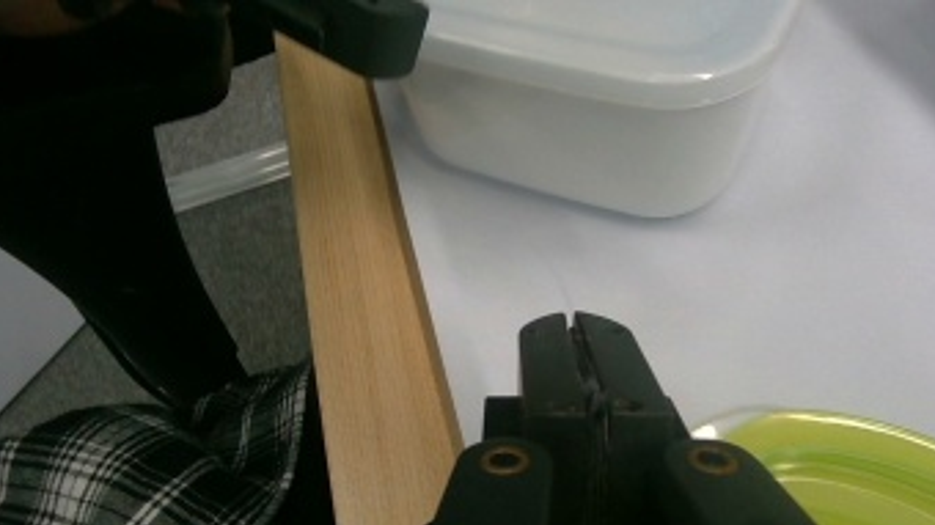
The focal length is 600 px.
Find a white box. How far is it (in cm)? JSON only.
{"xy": [581, 100], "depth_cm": 16.3}
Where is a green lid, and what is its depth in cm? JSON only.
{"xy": [889, 487], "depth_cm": 14.3}
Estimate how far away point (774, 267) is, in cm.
19.2
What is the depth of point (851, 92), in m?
0.224
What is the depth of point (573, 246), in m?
0.204
